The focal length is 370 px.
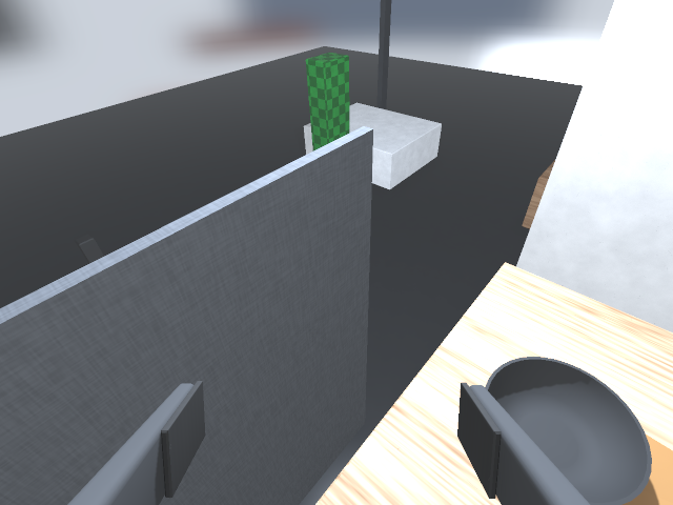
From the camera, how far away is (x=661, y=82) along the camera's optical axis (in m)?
0.446

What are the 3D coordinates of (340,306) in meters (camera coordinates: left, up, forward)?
(-0.007, -0.108, 0.744)

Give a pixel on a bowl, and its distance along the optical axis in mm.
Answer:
(576, 426), 347 mm

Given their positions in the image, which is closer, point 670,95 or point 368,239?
point 670,95

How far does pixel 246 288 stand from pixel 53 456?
0.875 ft

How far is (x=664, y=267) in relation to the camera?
1.783ft

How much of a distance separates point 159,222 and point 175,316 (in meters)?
1.922

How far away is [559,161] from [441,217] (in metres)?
1.546

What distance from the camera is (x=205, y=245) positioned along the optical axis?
0.427 m

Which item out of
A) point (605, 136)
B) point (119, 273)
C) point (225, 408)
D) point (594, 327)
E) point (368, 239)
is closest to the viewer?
point (119, 273)

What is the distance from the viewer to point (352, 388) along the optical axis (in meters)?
0.993

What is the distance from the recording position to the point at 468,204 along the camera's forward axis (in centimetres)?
217.7

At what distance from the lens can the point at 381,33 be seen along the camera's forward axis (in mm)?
2470

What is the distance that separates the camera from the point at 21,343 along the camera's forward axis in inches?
12.60

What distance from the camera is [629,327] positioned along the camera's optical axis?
17.25 inches

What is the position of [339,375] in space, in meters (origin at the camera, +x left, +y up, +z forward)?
(-0.006, -0.291, 0.884)

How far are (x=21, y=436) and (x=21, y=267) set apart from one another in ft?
6.578

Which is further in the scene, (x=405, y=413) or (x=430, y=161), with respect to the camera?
(x=430, y=161)
